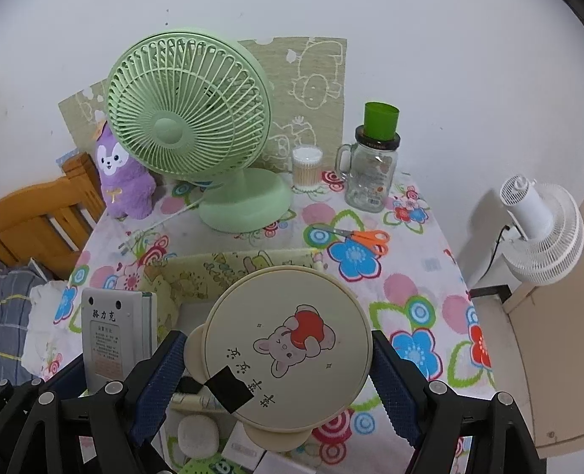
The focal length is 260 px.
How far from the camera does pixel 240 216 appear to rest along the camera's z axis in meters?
0.44

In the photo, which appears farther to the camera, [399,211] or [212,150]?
[399,211]

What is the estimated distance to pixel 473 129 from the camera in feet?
1.54

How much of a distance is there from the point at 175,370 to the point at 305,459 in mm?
223

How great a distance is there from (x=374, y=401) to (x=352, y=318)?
0.713ft

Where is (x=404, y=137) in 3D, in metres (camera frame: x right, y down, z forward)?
(0.246, -0.223, 0.502)

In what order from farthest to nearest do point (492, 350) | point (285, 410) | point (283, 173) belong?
1. point (492, 350)
2. point (283, 173)
3. point (285, 410)

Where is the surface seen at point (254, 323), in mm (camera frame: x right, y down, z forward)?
(-16, 37, 107)

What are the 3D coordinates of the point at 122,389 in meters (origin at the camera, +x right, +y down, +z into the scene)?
(-0.056, 0.050, 0.061)

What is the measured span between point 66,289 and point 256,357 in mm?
494

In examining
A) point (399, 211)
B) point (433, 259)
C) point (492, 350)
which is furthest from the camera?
point (492, 350)

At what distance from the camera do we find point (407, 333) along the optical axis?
30.0cm

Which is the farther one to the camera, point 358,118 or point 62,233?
point 62,233

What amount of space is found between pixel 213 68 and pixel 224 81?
1.9cm

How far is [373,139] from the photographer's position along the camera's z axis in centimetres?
36.0

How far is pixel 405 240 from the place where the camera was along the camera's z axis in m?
0.41

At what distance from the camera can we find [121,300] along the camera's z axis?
102 mm

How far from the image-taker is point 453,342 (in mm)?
284

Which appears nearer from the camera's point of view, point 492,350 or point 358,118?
point 358,118

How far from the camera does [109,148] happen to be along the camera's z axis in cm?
39.3

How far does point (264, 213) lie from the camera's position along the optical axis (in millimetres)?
441

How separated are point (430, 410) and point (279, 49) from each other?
1.626ft

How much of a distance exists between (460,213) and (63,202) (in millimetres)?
1124
